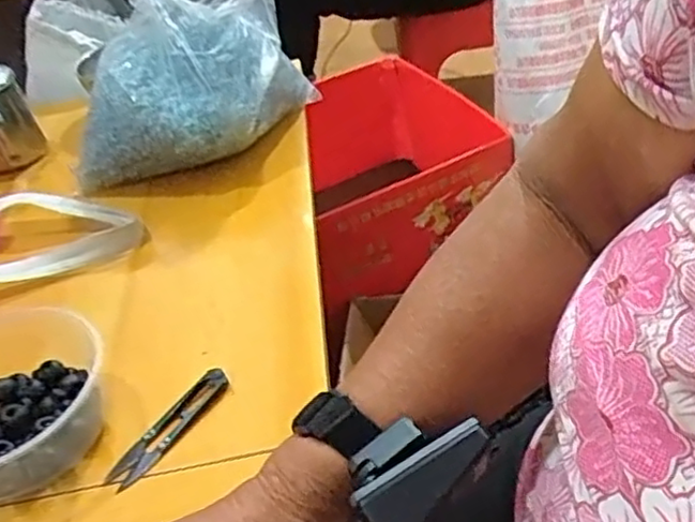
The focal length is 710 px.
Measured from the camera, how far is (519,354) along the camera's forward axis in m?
0.327

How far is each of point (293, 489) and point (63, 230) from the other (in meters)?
0.487

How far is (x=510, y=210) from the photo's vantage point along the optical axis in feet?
1.129

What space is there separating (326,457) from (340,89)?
97.4cm

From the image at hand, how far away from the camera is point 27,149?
0.812 metres

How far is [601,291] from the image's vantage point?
9.57 inches

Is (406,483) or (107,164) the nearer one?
(406,483)

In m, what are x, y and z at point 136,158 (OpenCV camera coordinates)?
(-0.195, -0.093, 0.714)

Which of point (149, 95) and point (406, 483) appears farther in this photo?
point (149, 95)

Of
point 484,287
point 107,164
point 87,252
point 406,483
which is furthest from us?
point 107,164

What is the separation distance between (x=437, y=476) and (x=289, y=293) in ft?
1.551

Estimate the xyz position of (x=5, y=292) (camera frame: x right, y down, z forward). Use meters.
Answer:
(-0.280, 0.029, 0.629)

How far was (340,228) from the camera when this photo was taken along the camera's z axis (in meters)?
0.927

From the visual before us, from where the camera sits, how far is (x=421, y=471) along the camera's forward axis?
11.36 inches

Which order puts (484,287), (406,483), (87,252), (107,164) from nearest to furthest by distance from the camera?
(406,483) → (484,287) → (87,252) → (107,164)

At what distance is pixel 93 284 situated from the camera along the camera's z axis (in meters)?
0.650

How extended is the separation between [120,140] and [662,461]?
1.981 ft

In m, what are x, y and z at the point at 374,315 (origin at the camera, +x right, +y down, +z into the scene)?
(0.039, 0.077, 0.976)

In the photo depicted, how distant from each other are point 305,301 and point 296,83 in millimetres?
235

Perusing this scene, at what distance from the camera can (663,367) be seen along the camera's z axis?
197 millimetres

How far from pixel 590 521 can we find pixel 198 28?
56.1 centimetres

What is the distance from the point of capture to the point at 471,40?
1607mm

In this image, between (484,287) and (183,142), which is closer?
(484,287)
